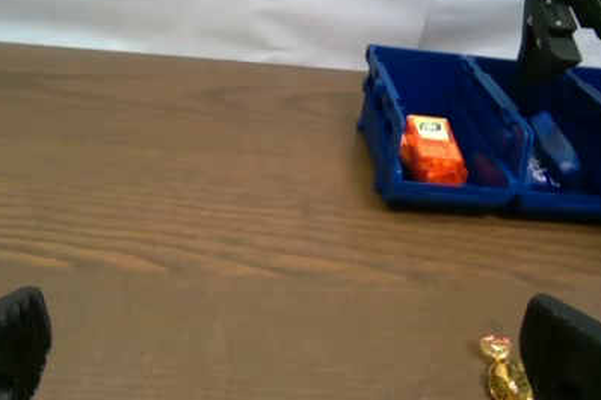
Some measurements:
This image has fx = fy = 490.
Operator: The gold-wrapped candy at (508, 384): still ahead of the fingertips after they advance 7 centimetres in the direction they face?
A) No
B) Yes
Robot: B)
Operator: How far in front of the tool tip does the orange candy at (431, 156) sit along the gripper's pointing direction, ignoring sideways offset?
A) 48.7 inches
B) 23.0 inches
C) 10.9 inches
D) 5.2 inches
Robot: C)
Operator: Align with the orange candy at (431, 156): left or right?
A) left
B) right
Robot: B)
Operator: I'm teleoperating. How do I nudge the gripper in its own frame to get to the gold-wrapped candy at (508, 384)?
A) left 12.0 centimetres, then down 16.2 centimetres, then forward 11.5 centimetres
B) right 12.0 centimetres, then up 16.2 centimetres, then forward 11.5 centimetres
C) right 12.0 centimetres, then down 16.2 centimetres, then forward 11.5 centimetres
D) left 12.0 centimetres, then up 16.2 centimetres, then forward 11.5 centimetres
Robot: C)
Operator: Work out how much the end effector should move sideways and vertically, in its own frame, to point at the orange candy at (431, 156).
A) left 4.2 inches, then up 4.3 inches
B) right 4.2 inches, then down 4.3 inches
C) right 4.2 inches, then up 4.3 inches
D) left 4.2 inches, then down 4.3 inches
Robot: B)
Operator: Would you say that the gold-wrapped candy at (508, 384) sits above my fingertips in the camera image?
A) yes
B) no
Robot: B)
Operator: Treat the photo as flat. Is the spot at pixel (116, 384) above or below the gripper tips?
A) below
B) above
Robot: A)
